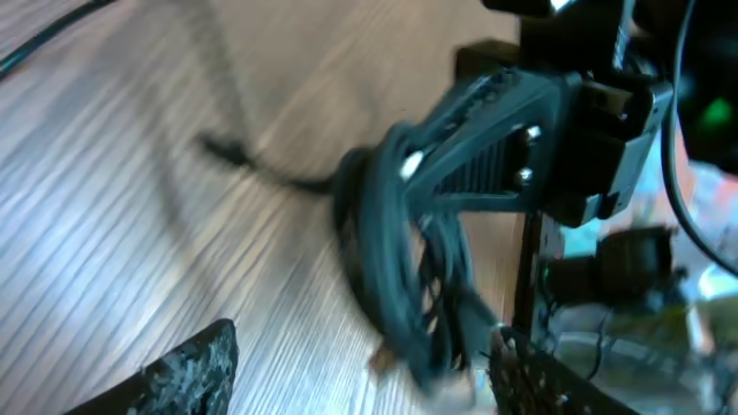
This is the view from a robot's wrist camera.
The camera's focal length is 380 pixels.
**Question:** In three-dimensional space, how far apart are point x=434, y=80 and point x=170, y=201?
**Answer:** about 35.1 cm

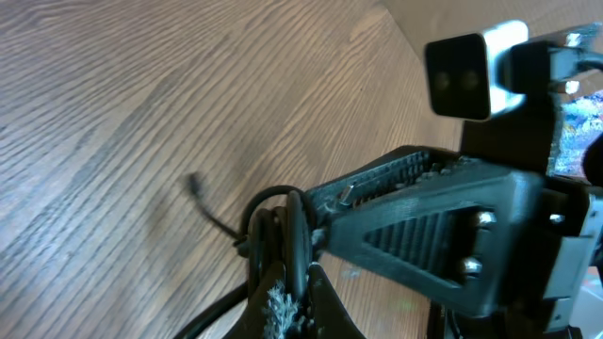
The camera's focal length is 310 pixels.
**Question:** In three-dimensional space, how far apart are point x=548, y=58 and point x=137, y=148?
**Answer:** about 27.0 cm

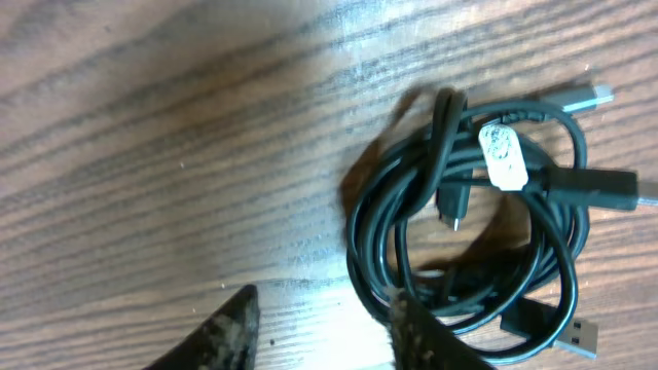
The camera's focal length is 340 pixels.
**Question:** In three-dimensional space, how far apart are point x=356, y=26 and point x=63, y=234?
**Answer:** about 14.2 cm

